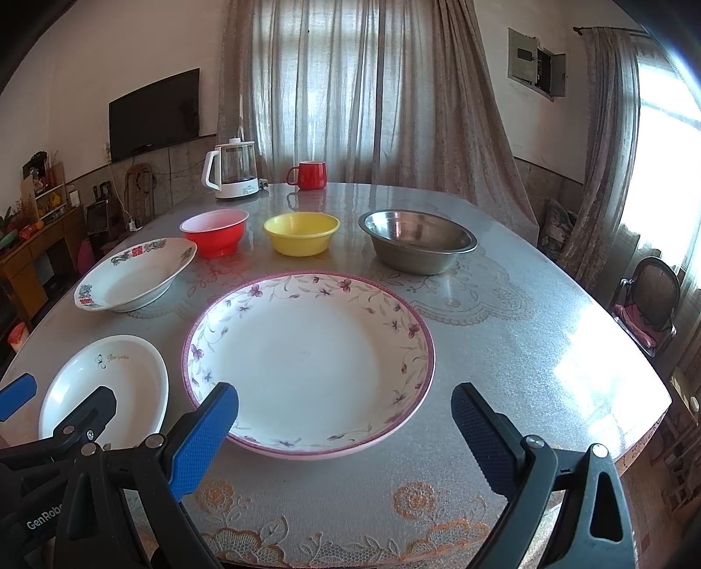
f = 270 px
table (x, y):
(x=504, y=350)
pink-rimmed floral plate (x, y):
(x=309, y=363)
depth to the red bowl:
34.7 centimeters.
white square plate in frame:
N.
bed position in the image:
Bed not visible.
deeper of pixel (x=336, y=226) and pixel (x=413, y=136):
Pixel (x=413, y=136).
